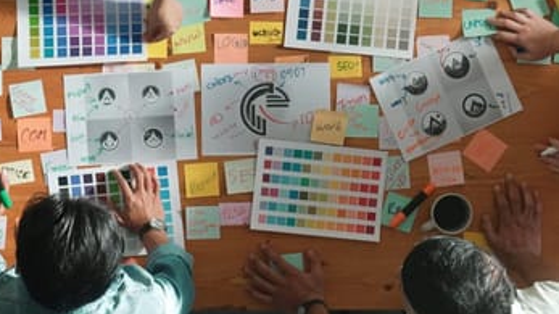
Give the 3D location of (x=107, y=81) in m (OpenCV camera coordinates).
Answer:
(-0.37, -0.16, 1.65)

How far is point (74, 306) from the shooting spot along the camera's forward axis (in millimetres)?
1334

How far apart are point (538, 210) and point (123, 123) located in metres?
0.92

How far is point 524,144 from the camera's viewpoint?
5.59 feet

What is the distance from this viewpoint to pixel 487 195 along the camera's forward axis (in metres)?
1.71

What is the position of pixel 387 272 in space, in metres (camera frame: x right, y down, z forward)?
(0.23, 0.25, 1.68)

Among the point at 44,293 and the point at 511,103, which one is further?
the point at 511,103

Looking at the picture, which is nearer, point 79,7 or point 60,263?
point 60,263

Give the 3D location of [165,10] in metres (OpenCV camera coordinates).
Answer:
(-0.24, -0.31, 1.61)

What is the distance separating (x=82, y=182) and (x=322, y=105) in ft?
1.80

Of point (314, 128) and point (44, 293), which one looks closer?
point (44, 293)

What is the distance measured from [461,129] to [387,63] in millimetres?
216

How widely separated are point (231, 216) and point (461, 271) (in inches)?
20.9

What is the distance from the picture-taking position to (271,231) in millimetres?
1668

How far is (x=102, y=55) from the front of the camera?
1.65m

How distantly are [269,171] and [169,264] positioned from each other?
0.97 ft

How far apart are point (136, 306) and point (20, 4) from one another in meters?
0.71

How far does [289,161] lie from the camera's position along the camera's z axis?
1672 millimetres

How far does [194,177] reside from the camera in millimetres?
1653

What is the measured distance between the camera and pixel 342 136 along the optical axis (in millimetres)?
1681

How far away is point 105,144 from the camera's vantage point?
165 cm
